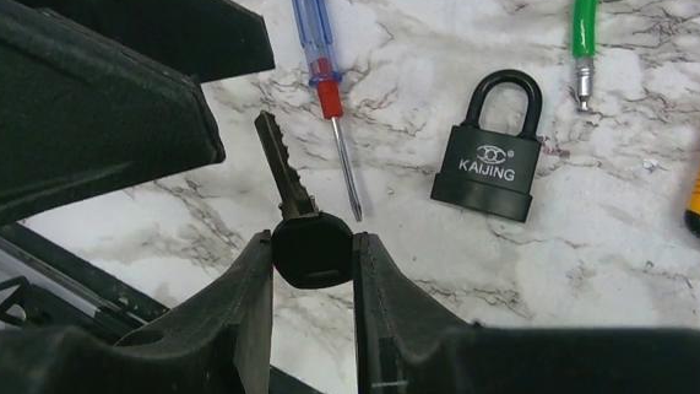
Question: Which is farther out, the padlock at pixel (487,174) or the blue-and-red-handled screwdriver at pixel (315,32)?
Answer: The blue-and-red-handled screwdriver

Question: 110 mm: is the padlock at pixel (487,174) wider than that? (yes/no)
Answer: No

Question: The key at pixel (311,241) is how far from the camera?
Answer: 14.3 cm

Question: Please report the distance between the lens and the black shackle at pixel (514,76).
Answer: 28.7 cm

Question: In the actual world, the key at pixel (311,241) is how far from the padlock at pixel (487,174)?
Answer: 16.4 cm

